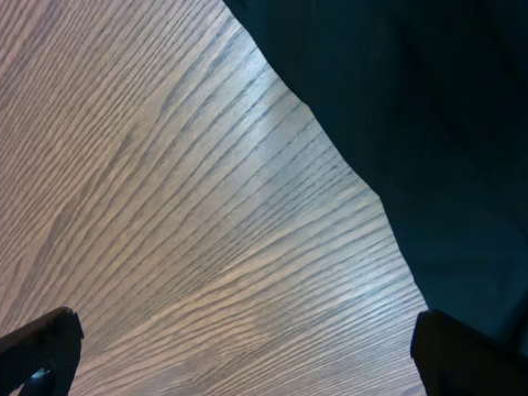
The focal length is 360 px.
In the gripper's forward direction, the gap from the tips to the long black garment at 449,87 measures 9.9 cm.
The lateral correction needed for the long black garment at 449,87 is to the right.
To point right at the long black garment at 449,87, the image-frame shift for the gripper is up.
